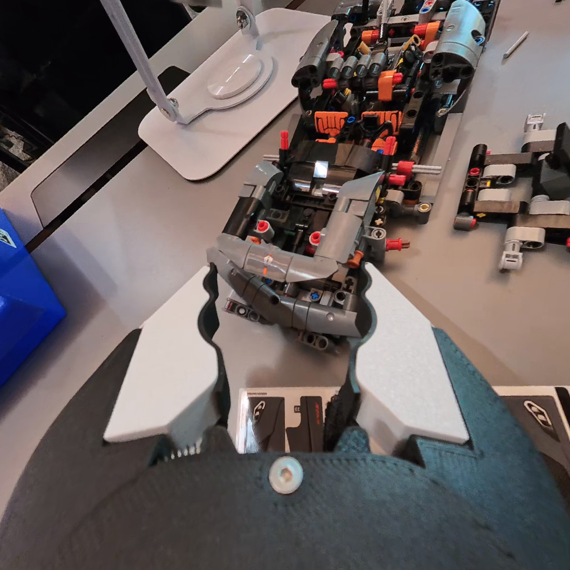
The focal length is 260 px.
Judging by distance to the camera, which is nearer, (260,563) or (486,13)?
(260,563)

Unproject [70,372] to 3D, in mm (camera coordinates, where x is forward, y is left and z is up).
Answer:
(209, 168, -69)

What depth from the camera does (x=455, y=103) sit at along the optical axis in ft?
0.551

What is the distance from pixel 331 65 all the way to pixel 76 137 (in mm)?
372

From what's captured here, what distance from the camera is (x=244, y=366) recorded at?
0.541 ft

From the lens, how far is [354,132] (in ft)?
0.550

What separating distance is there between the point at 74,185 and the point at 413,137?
1.213 feet

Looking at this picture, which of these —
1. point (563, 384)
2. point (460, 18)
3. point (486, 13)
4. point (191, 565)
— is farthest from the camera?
point (486, 13)

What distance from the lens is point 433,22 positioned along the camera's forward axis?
194 millimetres

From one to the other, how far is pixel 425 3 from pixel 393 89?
10.6 cm

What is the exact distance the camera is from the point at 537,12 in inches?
7.88

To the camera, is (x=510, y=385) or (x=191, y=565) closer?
(x=191, y=565)

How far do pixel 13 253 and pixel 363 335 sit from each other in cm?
33.5

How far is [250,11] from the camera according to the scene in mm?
290

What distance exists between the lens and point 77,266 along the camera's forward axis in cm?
26.1

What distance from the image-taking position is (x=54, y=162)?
36.7 centimetres

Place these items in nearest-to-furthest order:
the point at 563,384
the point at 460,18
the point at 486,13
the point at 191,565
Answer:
1. the point at 191,565
2. the point at 563,384
3. the point at 460,18
4. the point at 486,13

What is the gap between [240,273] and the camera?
135 millimetres

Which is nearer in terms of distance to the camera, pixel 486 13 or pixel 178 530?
pixel 178 530

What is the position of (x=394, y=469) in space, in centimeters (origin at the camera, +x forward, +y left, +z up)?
(4.9, -2.1, -3.5)

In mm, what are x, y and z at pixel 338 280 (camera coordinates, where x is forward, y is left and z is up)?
(133, -27, 2)

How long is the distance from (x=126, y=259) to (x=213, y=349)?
20.5 centimetres

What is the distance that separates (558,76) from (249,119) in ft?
0.751
